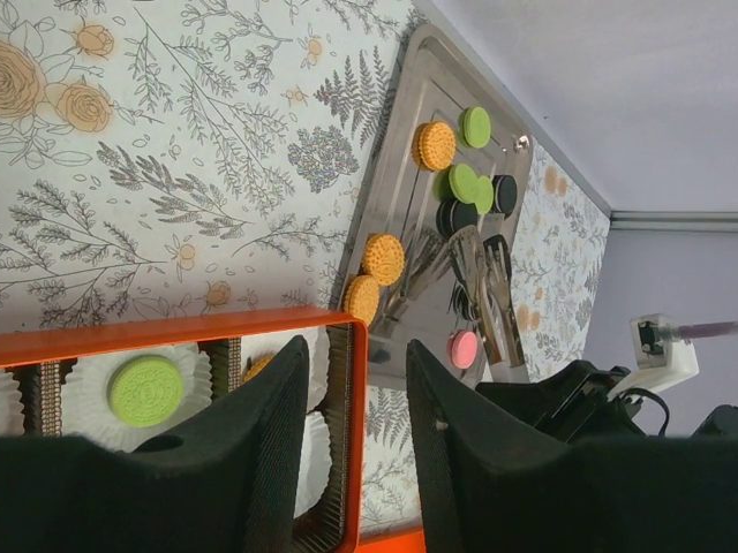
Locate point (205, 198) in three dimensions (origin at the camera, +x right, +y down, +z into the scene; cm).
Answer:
(-11.3, -5.4, 34.2)

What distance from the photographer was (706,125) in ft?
1.945

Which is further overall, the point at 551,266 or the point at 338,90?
the point at 551,266

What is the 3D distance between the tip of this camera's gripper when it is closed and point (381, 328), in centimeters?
33.4

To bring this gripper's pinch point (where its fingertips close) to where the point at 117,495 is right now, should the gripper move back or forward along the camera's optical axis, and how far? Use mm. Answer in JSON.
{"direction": "back", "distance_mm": 109}

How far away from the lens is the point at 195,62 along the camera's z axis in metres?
0.328

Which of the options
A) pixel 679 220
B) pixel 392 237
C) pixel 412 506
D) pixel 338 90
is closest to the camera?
pixel 338 90

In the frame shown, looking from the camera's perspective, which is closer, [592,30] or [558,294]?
[592,30]

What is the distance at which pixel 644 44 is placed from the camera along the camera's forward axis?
0.489 meters

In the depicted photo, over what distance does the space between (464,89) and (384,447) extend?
39.0 cm

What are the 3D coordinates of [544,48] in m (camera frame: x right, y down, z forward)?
(0.190, -0.246, 0.535)

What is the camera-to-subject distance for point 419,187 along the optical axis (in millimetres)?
503

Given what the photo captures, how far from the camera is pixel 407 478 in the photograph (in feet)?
1.752

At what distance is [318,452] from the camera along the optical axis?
402mm

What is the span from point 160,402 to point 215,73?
224 mm

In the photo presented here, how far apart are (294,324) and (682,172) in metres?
0.663

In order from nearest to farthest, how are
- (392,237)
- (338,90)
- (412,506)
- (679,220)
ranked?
(338,90) → (392,237) → (412,506) → (679,220)

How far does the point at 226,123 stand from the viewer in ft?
1.142

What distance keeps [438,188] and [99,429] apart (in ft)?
1.242

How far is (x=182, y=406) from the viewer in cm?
32.9

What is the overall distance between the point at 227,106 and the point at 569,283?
2.040 ft

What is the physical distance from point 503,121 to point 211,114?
15.06 inches

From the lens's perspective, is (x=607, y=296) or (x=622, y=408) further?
(x=607, y=296)

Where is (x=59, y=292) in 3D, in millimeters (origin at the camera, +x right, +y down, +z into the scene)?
(-179, 9, 283)

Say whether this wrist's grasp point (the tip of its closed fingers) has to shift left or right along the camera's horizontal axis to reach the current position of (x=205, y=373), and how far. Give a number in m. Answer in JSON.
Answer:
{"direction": "left", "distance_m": 0.106}

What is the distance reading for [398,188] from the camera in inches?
18.92

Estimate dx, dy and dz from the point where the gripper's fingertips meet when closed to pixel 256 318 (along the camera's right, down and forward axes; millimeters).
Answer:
(-75, 9, 193)
